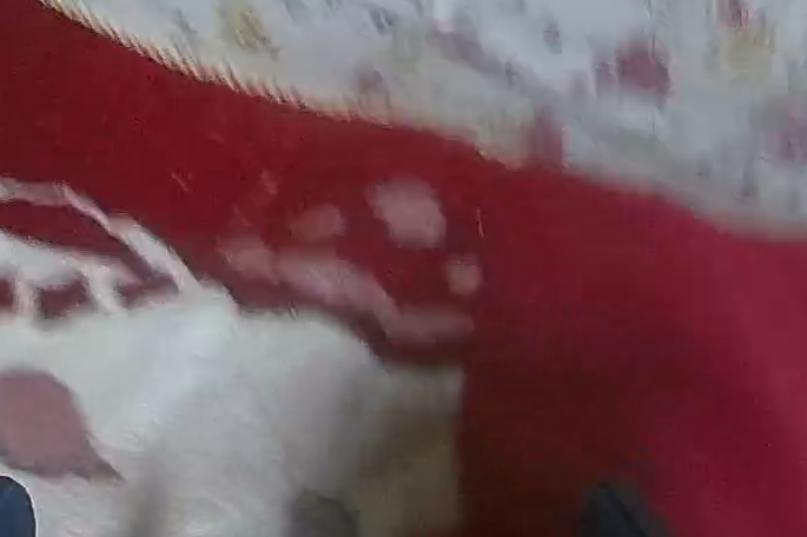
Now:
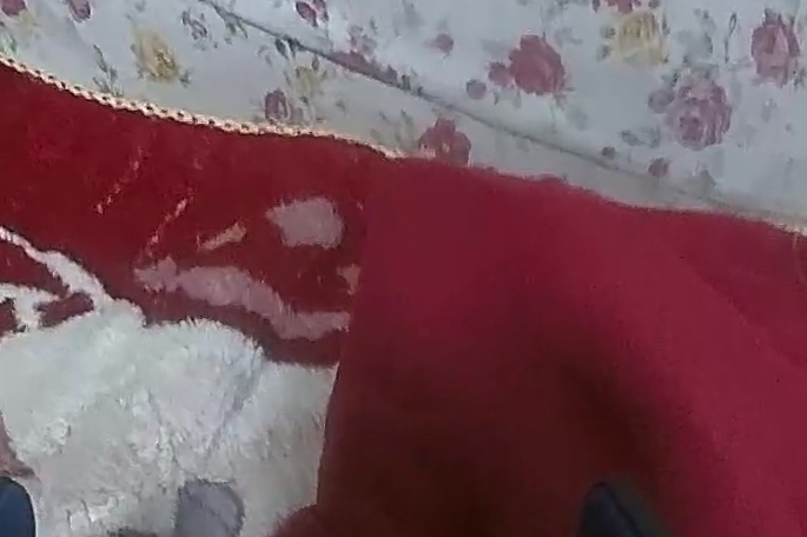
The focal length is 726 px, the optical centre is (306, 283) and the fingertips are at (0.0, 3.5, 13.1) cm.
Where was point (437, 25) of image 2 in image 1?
[545, 17]
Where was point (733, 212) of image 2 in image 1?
out of view
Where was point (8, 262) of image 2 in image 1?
[80, 233]
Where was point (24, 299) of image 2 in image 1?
[98, 276]
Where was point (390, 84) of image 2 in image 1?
[491, 74]
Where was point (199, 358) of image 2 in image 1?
[302, 356]
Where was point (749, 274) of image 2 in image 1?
out of view
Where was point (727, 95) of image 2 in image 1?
out of view
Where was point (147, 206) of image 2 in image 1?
[233, 183]
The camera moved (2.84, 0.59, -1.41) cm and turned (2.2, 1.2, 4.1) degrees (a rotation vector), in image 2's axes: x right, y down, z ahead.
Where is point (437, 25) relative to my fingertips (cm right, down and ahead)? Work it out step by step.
In image 1: (545, 17)
Lens distortion: too large to triangulate
Depth by eye: about 28.7 cm
Right of the camera: about 5.5 cm
Down from the camera: about -10.8 cm
From the fingertips = (right, down, depth) - fingertips = (5.5, -10.8, 28.7) - (0.0, 3.5, 13.1) = (5.5, -14.3, 15.6) cm
Between the fingers? no
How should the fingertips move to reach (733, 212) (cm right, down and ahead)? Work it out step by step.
In image 1: out of view, so can't triangulate
Depth by eye: about 28.4 cm
Right of the camera: about 19.1 cm
Down from the camera: about -3.2 cm
From the fingertips = (right, down, depth) - fingertips = (19.1, -3.2, 28.4) - (0.0, 3.5, 13.1) = (19.1, -6.7, 15.3) cm
Between the fingers? no
